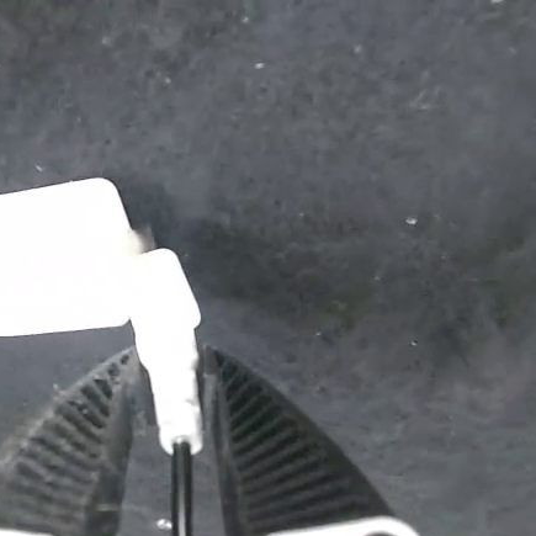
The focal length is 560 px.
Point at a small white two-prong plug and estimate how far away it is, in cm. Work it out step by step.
Position in the image: (165, 322)
Edges: (137, 352), (197, 350)
Size in the image = sqrt((197 - 137)**2 + (352 - 350)**2) = 60 px
Actual size ~ 1.3 cm
Distance = focal length * actual size / size in the image = 560 * 1.3 / 60 = 12.1 cm
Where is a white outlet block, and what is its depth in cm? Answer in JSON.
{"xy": [21, 259], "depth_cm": 12.6}
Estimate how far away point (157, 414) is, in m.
0.122
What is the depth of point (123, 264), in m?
0.125
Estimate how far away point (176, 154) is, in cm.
12.0
